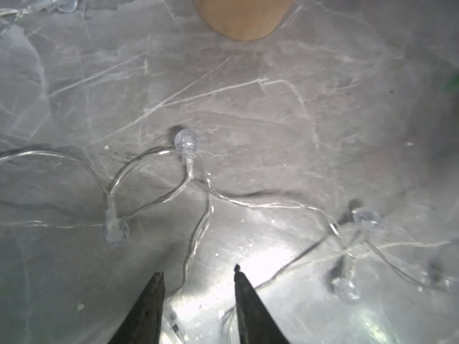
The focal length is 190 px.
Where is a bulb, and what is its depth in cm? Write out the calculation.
Pixel: (185, 138)
Opposite edges: (174, 140), (198, 142)
Apparent size = √((198 - 174)² + (142 - 140)²) = 24 px
Real size ≈ 1.7 cm
Depth = focal length × real size / apparent size = 190 × 1.7 / 24 = 13.5 cm
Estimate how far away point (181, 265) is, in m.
0.127
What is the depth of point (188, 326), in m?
0.124
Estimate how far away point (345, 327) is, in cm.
14.3
